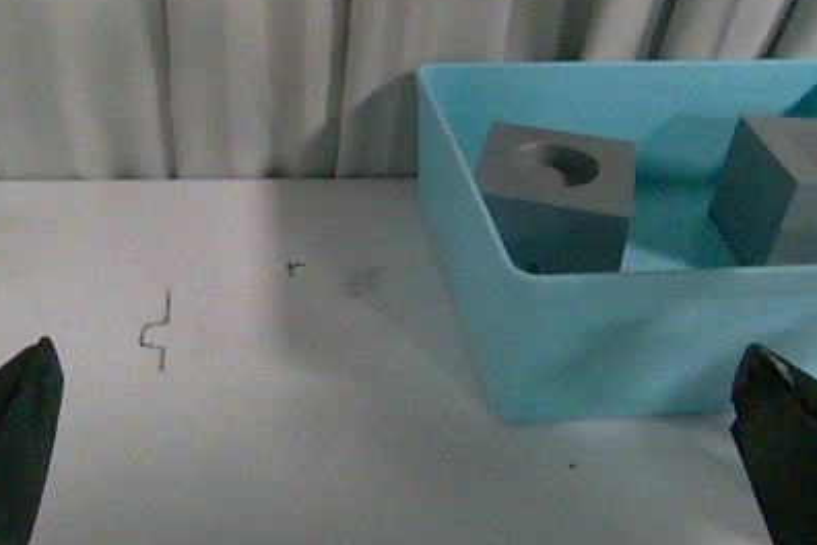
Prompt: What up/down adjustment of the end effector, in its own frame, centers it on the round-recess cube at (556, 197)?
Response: down 168 mm

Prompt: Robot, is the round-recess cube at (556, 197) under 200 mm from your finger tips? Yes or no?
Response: no

